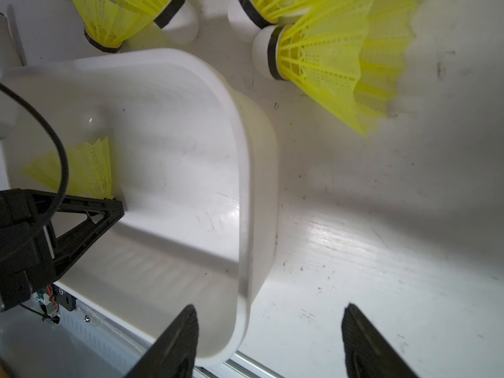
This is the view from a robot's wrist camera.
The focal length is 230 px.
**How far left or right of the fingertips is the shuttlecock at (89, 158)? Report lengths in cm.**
16.0 to the left

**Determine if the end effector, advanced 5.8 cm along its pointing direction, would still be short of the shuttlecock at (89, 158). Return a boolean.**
true

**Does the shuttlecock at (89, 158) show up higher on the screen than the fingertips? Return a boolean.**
true

